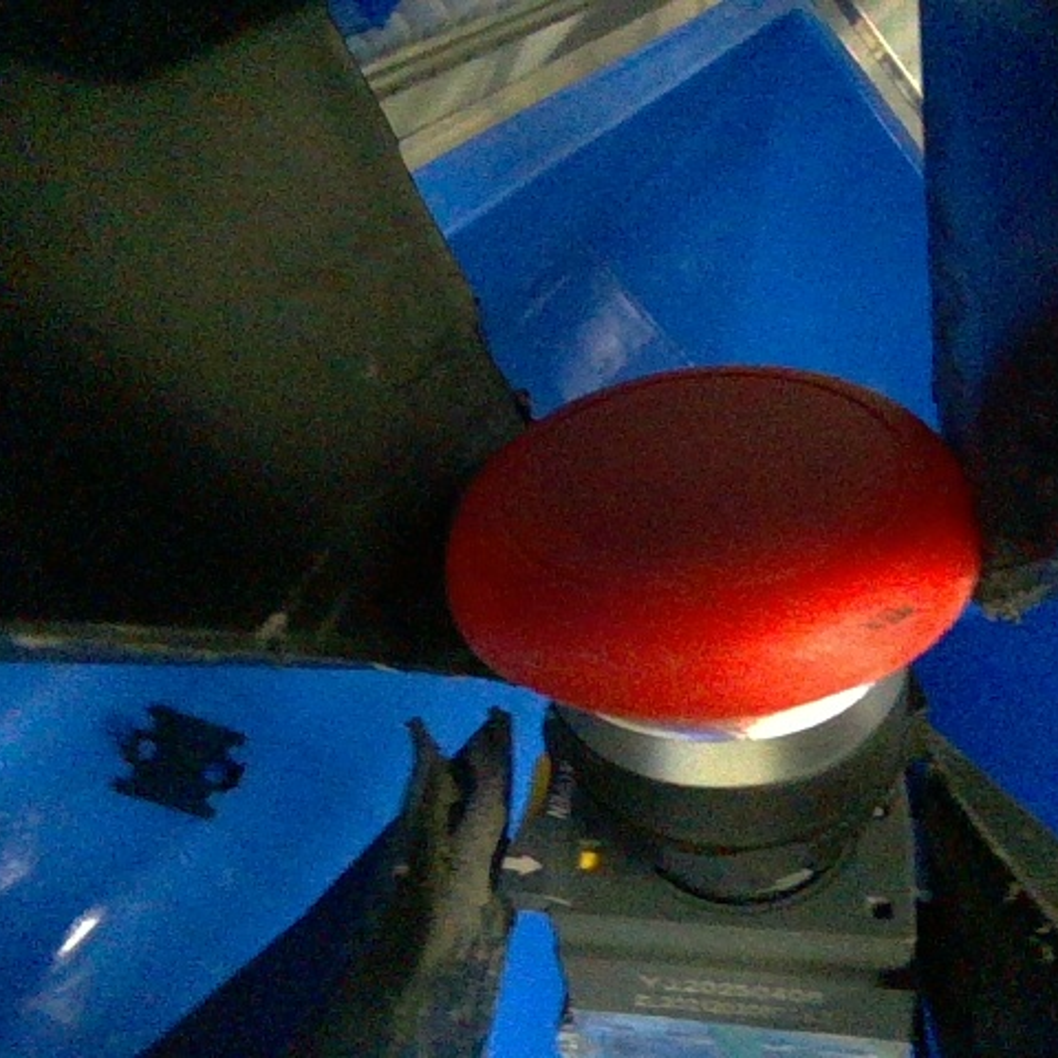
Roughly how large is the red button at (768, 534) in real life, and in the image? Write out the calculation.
Physical size: about 4.1 cm
Edge pixels: (451, 592), (969, 498)
Size in pixels = sqrt((969 - 451)^2 + (592 - 498)^2) = 526 px
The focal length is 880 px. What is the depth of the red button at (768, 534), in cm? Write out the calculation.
Depth = focal length * physical size / size in pixels = 880 * 4.1 / 526 = 6.9 cm
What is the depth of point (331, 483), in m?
0.07
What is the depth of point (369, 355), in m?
0.07
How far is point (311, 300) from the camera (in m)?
0.07
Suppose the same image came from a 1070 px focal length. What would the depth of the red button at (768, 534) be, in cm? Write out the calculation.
Depth = focal length * physical size / size in pixels = 1070 * 4.1 / 526 = 8.3 cm
